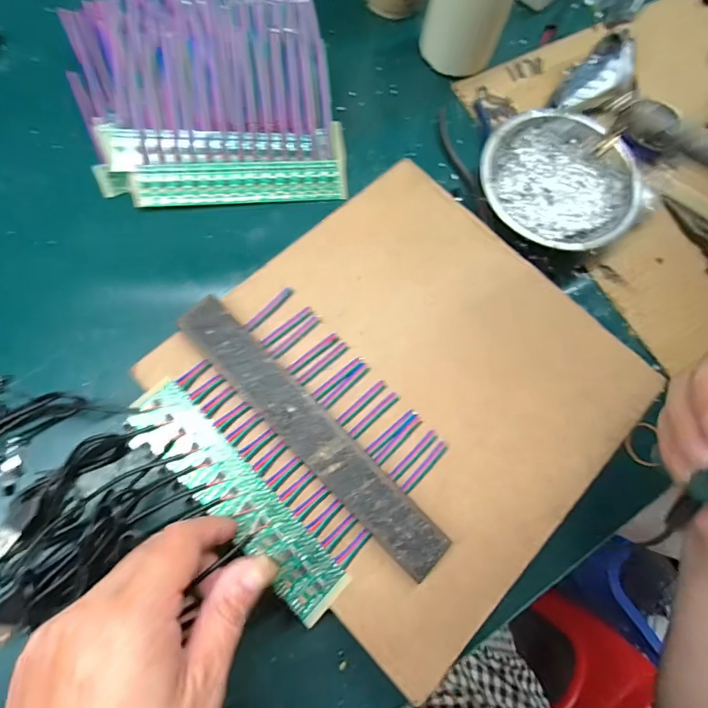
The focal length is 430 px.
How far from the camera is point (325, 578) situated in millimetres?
253

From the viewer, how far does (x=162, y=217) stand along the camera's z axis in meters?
0.339

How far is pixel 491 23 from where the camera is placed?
357mm

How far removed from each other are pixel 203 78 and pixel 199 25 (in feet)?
0.134

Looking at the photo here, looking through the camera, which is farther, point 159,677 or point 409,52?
point 409,52

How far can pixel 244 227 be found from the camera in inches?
13.56

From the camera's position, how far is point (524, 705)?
36.3 centimetres

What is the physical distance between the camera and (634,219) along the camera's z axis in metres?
0.336

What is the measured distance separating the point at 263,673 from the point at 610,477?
26.2cm

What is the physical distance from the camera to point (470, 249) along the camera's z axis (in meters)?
0.319

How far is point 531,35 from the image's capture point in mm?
417

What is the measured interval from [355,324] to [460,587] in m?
0.174

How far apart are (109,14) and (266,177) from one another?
16.4 centimetres

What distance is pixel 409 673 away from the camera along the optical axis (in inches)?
9.66

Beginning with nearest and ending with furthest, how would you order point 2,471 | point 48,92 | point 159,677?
point 159,677
point 2,471
point 48,92

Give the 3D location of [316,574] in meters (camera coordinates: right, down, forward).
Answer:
(-0.021, 0.125, 0.253)

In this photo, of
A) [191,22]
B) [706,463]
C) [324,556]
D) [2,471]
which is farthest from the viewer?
[191,22]

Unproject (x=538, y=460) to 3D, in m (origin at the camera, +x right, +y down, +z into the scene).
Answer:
(0.120, 0.068, 0.281)

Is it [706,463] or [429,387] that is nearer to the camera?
[706,463]

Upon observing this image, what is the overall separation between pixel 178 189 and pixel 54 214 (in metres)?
0.097

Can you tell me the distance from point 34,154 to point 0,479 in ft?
0.823

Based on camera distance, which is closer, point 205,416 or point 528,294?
point 205,416

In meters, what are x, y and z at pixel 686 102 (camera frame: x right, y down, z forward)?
(0.379, -0.287, 0.468)
